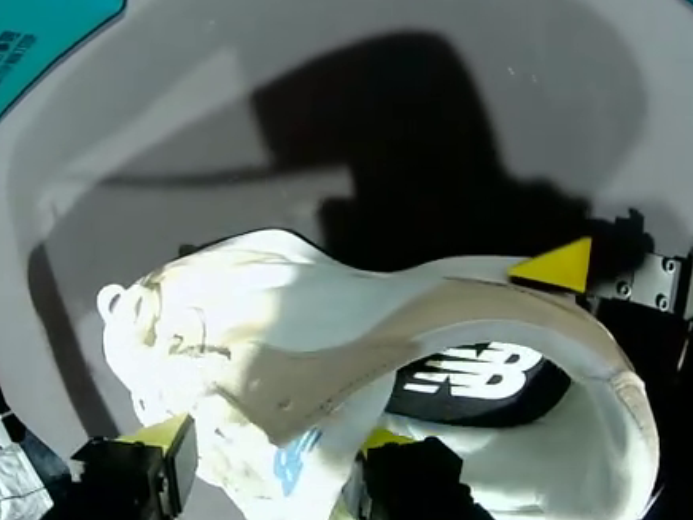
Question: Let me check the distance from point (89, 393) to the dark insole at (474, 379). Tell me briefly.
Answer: roughly 385 millimeters

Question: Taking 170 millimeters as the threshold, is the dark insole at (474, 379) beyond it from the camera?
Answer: no

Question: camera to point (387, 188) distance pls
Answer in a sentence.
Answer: That's 170 millimeters.

